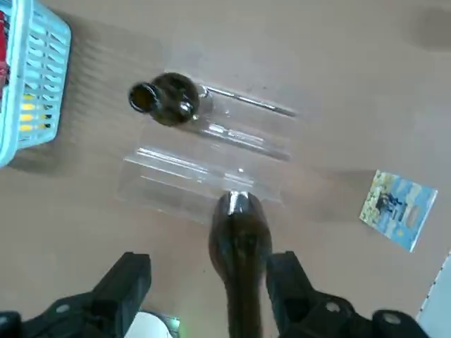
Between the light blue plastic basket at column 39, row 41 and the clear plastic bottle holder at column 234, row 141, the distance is 400 mm.
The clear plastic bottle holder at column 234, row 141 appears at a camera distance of 603 mm.
